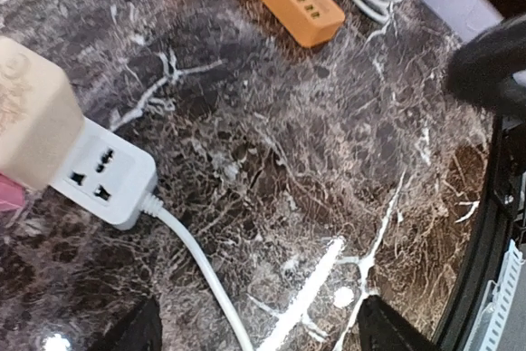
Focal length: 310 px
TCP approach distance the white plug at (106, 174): 87 mm
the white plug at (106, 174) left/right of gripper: Left
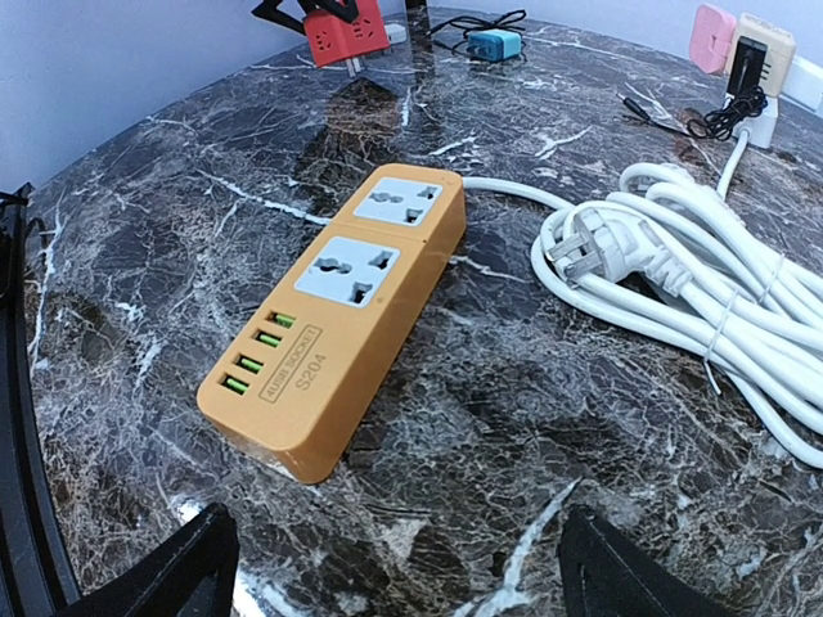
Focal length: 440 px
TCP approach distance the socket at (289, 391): 54 mm
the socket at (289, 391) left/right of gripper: Left
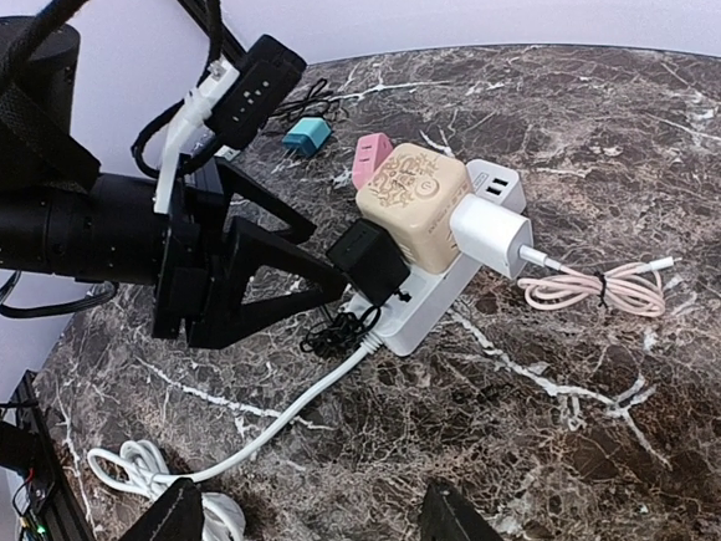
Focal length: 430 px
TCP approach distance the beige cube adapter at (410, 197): 176 mm
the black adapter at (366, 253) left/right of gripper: Right
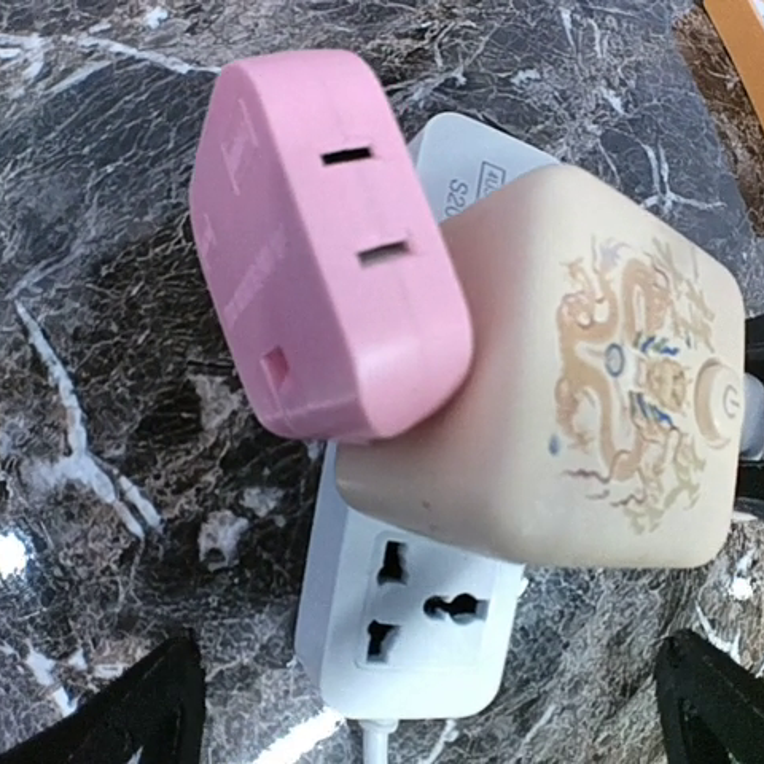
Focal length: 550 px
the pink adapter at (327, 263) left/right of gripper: Left
